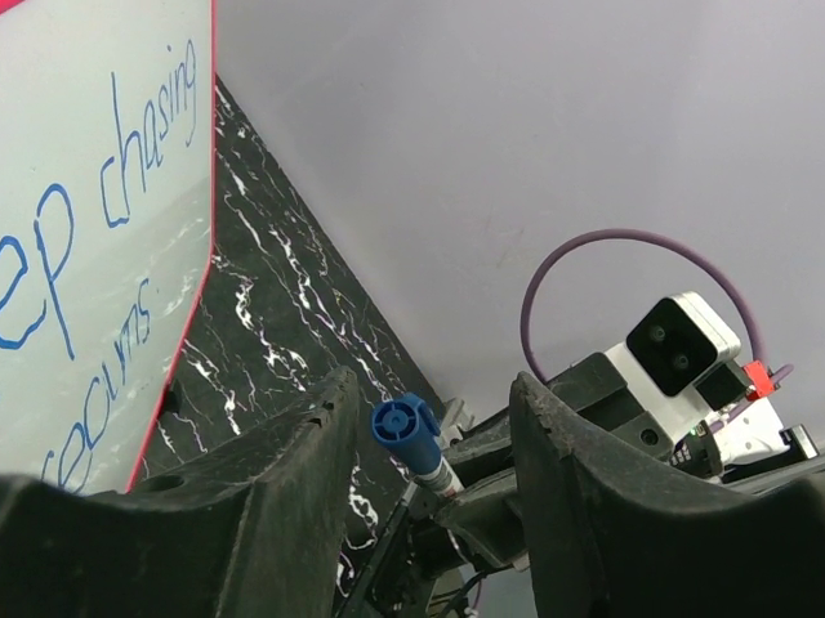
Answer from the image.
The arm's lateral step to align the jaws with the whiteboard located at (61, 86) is 13 cm to the left.
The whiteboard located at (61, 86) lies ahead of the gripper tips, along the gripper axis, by 10 cm.
